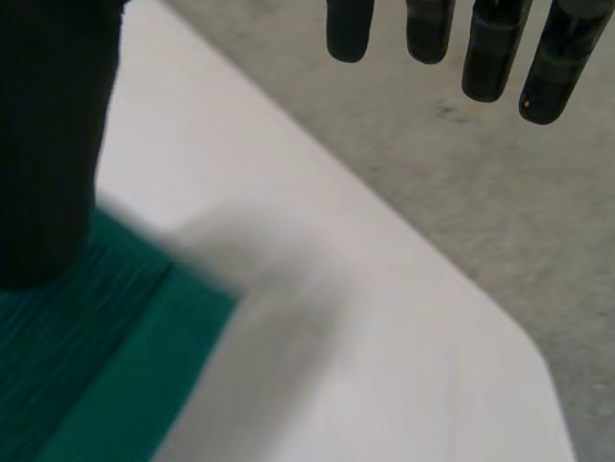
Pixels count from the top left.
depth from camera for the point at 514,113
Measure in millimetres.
462 millimetres.
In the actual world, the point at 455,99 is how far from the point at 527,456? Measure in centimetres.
31.2 centimetres
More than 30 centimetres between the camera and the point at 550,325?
yes
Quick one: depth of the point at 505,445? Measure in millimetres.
It's about 304 millimetres away.
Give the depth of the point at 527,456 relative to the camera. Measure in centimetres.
It's roughly 31.2 centimetres from the lens.
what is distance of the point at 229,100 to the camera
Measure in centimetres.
43.7 centimetres or so.
